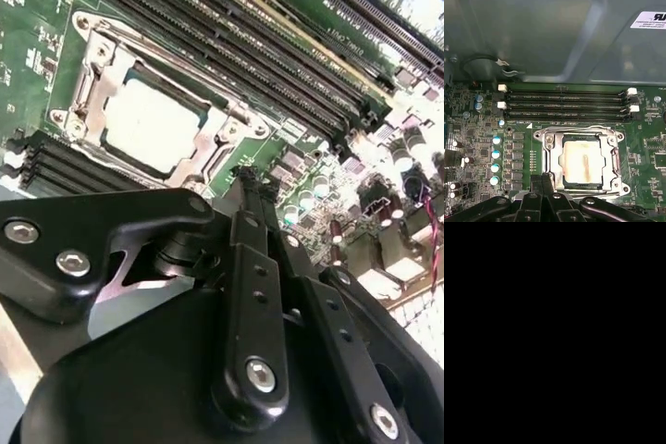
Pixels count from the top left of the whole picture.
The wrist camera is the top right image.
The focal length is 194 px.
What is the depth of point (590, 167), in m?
0.201
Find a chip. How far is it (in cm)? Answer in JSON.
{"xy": [583, 160], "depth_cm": 20.3}
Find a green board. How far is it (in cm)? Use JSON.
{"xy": [521, 149], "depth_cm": 20.8}
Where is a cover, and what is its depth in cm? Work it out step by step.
Location: (552, 156)
Edges: (542, 163), (619, 161)
Apparent span = sqrt((619 - 542)^2 + (163 - 161)^2) = 77 px
Physical span ≈ 8.3 cm
Distance from the camera = focal length * physical span / apparent span = 194 * 8.3 / 77 = 20.9 cm
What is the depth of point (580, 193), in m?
0.197
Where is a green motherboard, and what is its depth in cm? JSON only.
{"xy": [661, 154], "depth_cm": 21.5}
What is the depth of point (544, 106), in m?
0.224
